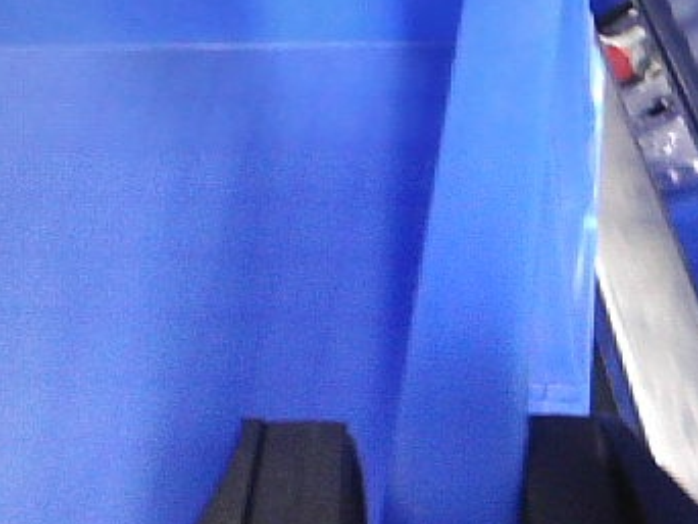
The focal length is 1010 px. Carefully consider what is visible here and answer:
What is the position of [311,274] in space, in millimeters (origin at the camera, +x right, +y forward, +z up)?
(-12, 328, -4)

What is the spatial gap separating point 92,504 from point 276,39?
0.567ft

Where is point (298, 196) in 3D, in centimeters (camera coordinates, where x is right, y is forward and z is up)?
(-1.7, 34.4, 2.2)

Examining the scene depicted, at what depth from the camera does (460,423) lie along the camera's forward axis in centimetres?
11.4

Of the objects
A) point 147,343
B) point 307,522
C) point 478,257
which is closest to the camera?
point 307,522

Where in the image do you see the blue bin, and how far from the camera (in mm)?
[74,327], 333 mm

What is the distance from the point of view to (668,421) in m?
0.38

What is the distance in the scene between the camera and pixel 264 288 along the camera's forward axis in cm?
32.6

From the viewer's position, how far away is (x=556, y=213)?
0.17m

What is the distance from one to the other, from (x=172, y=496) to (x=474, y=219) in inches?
7.42

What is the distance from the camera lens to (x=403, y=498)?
0.11 meters

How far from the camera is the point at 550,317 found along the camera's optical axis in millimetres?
159

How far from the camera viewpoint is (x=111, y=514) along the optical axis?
296mm

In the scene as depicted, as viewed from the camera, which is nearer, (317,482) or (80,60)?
(317,482)

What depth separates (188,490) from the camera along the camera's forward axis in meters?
0.30

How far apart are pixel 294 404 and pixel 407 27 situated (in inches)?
5.60

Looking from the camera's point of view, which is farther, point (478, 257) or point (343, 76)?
point (343, 76)
